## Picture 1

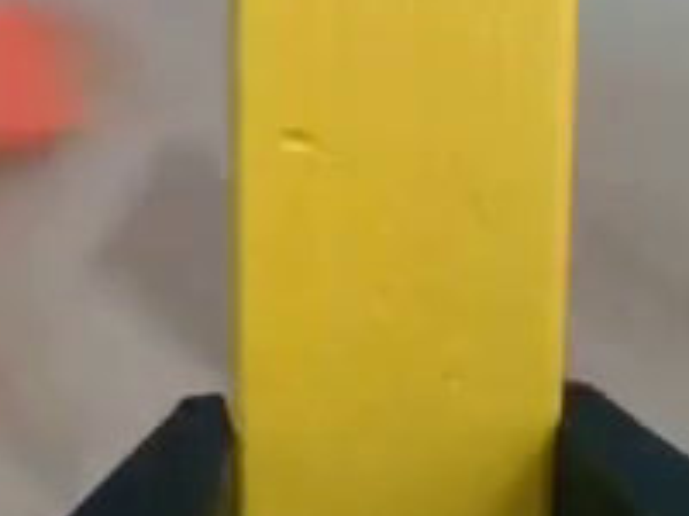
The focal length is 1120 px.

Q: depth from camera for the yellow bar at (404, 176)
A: Around 9.1 centimeters
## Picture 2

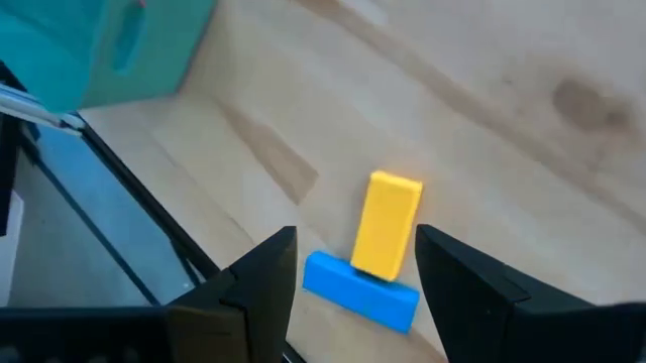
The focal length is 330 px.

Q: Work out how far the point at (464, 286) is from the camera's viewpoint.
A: Around 7.5 centimeters
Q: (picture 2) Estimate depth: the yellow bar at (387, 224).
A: Around 19.1 centimeters
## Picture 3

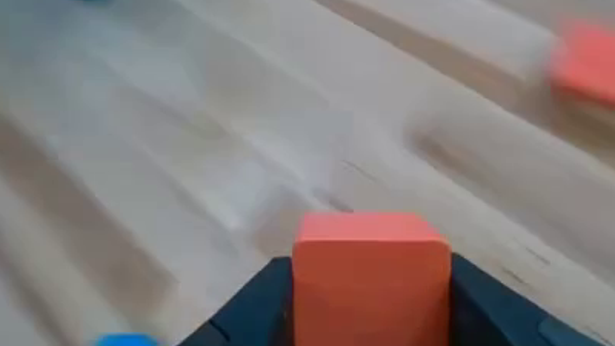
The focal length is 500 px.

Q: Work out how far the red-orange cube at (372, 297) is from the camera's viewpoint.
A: Around 9.4 centimeters
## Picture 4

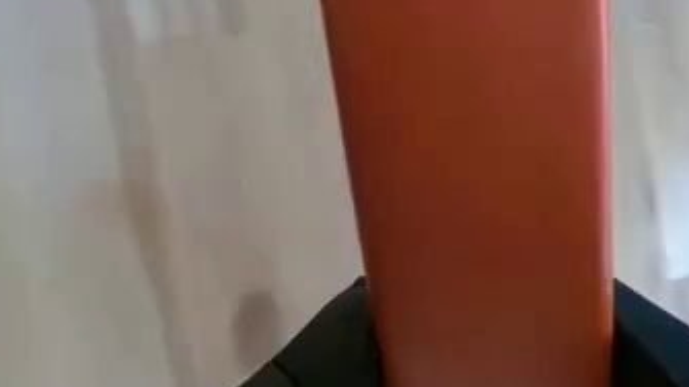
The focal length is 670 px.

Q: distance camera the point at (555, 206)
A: Around 7.6 centimeters
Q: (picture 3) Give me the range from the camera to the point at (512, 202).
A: Around 23.7 centimeters
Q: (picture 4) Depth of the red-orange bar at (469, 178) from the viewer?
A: Around 7.6 centimeters
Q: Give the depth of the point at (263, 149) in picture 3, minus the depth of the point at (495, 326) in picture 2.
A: 22.4 centimeters
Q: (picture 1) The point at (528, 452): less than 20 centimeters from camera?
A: Yes
